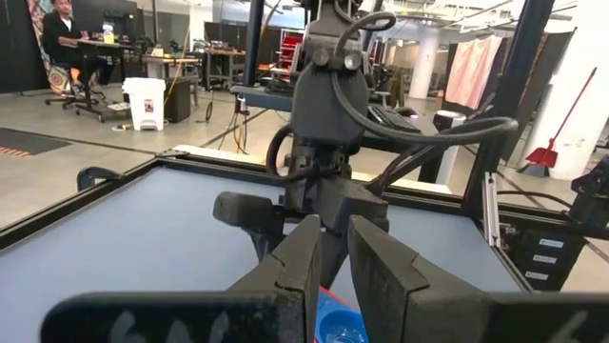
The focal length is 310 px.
Input: What's the distance between the spot at pixel column 95, row 57 and the spot at pixel column 559, row 225?
A. 17.2 feet
B. 26.5 feet
Output: A
Input: What is the depth value of the spot at pixel column 449, row 17?
A. 7.9 feet
B. 14.8 feet
Output: B
Input: please estimate depth for the spot at pixel column 95, row 57
A. 7.2 feet
B. 13.8 feet
C. 3.8 feet
Output: B
Input: Distance from the spot at pixel column 139, row 118 to the spot at pixel column 579, row 121?
A. 17.7 feet
B. 34.1 feet
C. 65.7 feet
Output: A
Input: What distance separates the spot at pixel column 139, row 118 from the camera?
A. 24.3 feet
B. 7.1 feet
C. 44.9 feet
D. 13.1 feet
Output: D
